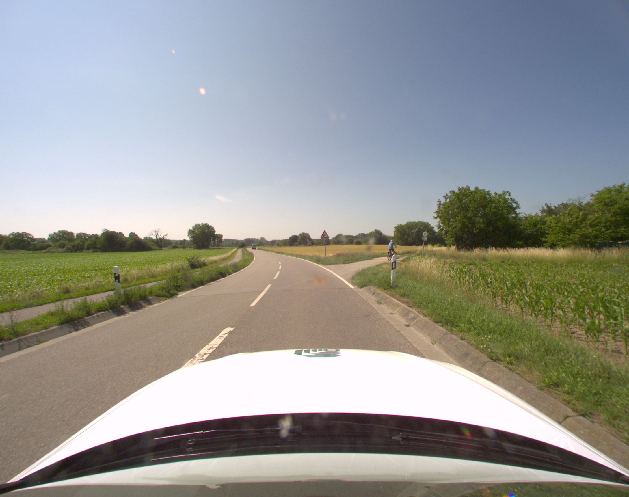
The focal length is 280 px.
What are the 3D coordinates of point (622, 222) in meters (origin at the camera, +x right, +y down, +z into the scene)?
(40.42, -3.35, 36.97)

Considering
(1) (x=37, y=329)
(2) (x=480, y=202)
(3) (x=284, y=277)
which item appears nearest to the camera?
(1) (x=37, y=329)

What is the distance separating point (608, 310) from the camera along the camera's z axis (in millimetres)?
5473

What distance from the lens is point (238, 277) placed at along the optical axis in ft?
51.5

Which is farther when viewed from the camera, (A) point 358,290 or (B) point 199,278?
(B) point 199,278

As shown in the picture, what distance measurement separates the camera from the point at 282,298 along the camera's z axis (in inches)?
321

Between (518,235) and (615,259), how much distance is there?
21.1 meters

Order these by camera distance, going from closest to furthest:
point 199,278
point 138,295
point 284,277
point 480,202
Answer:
point 138,295 < point 199,278 < point 284,277 < point 480,202

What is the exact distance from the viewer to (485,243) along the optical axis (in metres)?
41.5

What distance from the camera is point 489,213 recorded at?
41906 mm

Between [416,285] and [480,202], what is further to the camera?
[480,202]

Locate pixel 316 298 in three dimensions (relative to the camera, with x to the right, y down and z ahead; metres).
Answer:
(0.05, 1.40, 7.99)

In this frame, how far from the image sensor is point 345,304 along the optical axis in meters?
7.15

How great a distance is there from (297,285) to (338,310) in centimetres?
443

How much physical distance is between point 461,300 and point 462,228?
41.4 metres

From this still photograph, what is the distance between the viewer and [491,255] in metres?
25.3

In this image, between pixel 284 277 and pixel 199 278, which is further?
pixel 284 277

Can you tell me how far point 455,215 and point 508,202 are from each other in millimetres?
11332

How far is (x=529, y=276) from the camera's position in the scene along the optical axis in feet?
41.7

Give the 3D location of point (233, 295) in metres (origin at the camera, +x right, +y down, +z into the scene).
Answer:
(-2.63, 1.51, 9.10)

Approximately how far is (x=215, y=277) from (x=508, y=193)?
47675mm

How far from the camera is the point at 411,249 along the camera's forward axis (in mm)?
39918

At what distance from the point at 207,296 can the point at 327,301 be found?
4434mm
